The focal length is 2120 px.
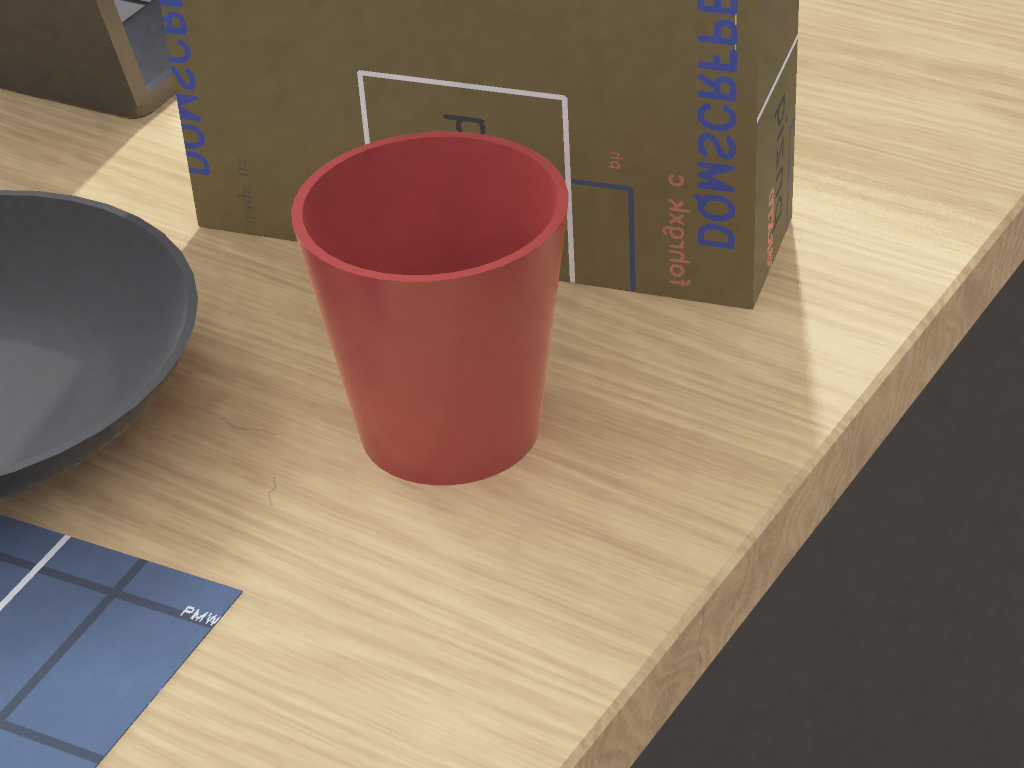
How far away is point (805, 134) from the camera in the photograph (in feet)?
2.481

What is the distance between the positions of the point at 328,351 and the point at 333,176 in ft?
0.264

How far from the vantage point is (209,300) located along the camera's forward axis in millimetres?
693

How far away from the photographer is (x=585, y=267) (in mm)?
683

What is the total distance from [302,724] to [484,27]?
0.225 meters

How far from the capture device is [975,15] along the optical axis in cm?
82.0

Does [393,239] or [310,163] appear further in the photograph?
[310,163]

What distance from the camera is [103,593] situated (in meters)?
0.582

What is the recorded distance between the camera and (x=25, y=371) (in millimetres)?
659

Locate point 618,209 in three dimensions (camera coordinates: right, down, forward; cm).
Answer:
(3.4, -5.5, 66.6)

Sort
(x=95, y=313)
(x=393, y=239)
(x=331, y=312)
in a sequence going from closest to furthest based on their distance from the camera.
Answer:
(x=331, y=312) < (x=393, y=239) < (x=95, y=313)

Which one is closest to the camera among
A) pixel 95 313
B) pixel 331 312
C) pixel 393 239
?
pixel 331 312

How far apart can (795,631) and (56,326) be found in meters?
0.708

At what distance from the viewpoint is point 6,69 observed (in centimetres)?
80.1

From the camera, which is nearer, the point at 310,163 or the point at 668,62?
the point at 668,62

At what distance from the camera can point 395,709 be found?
0.542 m

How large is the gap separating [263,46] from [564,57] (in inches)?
3.99

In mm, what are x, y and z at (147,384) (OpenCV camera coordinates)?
(-104, 0, 601)

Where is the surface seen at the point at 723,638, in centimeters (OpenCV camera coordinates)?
(5.9, 7.1, 59.0)

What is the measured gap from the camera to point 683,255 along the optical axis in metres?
0.668

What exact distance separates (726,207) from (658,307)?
0.142 feet

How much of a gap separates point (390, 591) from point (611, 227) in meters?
0.155
